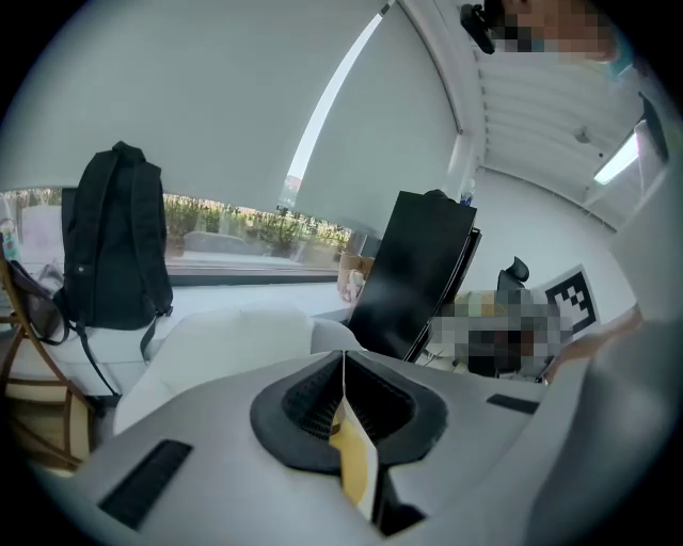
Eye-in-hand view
In this photo, of pixel <458, 201> and pixel <265, 173>, the one closer to the camera is pixel <265, 173>.
Seen from the camera, of pixel <317, 164> and pixel <201, 294> the further one is pixel <317, 164>.
The distance from the camera to pixel <328, 292> comes out to 38.4 inches.
The camera depth at pixel <291, 177> is 23.9 inches.
The distance between the lens and pixel <289, 133> is 19.6 inches.
